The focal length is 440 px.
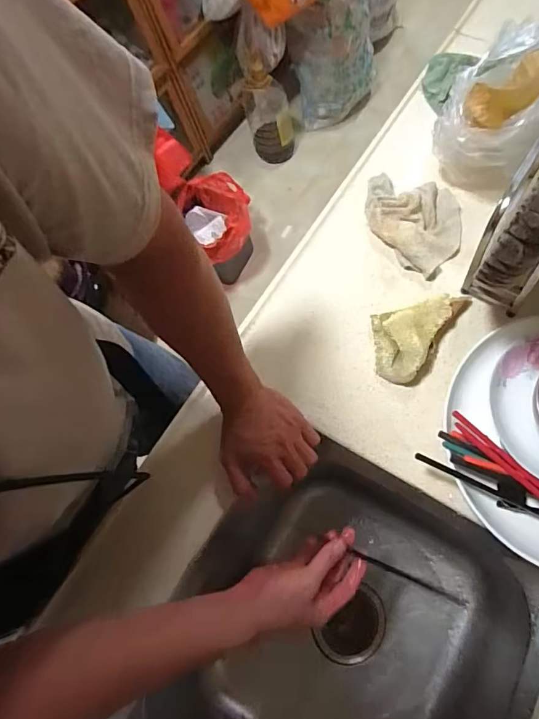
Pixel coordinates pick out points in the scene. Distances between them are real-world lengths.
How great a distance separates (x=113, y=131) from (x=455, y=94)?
1.688 ft

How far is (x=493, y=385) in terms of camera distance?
1.569ft

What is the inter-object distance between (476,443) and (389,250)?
1.013 ft

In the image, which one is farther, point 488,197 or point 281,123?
point 281,123

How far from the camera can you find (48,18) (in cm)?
26.3

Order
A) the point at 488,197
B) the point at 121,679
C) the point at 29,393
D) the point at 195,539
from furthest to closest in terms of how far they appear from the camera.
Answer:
the point at 488,197 > the point at 195,539 > the point at 121,679 > the point at 29,393

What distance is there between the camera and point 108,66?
296mm

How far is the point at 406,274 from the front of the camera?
598 millimetres

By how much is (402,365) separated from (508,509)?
8.13 inches

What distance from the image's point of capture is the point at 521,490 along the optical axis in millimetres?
454

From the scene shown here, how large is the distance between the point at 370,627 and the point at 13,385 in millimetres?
626

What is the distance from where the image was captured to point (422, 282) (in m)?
0.586

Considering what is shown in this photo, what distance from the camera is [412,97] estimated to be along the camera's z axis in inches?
27.92

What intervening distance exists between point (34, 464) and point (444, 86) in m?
0.803

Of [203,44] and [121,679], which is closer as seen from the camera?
[121,679]

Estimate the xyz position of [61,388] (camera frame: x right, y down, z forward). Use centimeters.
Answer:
(-12.3, 1.6, 31.5)

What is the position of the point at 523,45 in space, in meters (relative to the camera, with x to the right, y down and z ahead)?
(0.360, -0.439, 0.536)

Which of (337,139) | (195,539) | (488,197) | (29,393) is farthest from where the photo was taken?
(337,139)

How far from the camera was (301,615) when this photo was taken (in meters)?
0.456

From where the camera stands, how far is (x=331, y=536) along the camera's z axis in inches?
19.99

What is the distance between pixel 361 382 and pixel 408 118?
1.552 feet

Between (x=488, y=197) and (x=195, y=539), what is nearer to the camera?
(x=195, y=539)

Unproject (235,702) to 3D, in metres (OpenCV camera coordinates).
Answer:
(-0.031, 0.476, 0.653)
